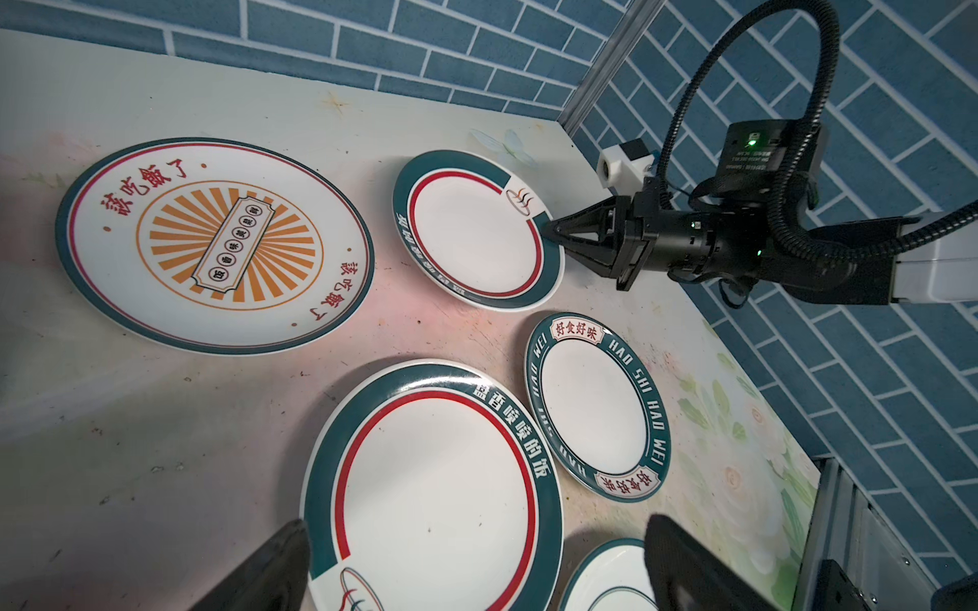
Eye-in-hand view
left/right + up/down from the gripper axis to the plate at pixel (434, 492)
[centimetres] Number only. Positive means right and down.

[-2.7, 11.5]

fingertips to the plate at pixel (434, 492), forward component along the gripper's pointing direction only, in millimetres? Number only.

109

